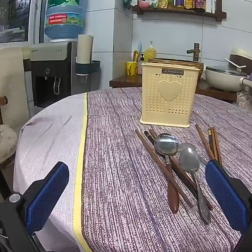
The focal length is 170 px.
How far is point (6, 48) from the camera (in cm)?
71.8
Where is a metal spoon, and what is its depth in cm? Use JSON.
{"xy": [189, 163], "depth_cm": 27.8}
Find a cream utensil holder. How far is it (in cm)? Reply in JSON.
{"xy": [168, 93], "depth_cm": 41.0}
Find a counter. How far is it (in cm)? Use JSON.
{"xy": [125, 204], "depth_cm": 20.1}
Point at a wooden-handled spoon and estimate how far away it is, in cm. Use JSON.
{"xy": [166, 145], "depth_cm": 30.7}
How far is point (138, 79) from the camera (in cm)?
111.5
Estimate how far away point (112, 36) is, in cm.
101.5
